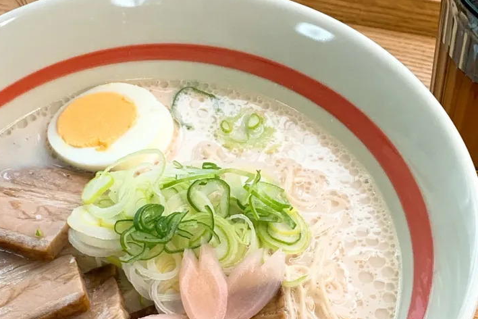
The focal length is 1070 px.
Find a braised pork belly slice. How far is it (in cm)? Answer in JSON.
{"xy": [18, 210], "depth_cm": 36.6}
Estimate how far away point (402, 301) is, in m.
0.34
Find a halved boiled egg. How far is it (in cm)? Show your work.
Position in the image: (110, 125)
Opposite edges: (48, 138), (169, 113)
Apparent size = √((169 - 48)² + (138 - 113)²) = 124 px
Actual size ≈ 4.4 cm
Distance = focal length · actual size / apparent size = 1070 · 4.4 / 124 = 38.0 cm
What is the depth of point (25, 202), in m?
0.37
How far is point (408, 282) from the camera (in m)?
0.34
